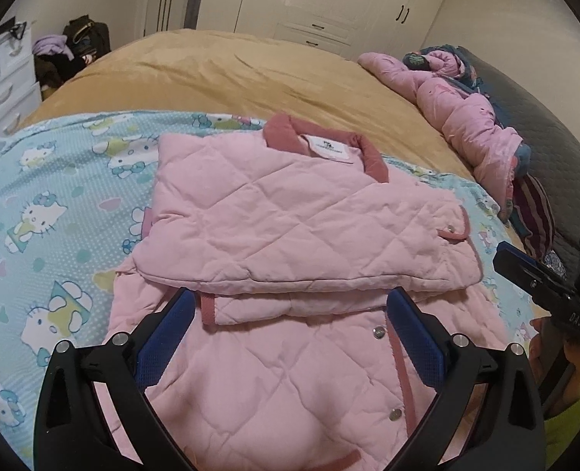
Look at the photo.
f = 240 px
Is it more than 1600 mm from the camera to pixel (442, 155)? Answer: Nope.
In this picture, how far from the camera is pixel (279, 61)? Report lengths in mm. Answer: About 766 mm.
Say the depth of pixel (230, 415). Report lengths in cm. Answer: About 14.0 cm.
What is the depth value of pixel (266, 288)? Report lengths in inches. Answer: About 7.5 in.
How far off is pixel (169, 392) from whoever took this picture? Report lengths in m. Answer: About 0.136 m.
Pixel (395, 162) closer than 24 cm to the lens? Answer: Nope.
